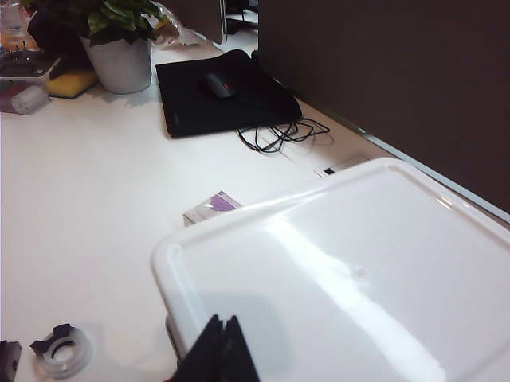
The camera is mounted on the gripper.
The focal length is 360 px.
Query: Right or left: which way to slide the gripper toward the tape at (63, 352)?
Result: To bring the tool in line with the tape at (63, 352), nudge it left.
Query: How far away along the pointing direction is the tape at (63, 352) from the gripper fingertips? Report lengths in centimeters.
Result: In the gripper's forward direction, the gap from the tips to the tape at (63, 352) measures 17.5 centimeters.
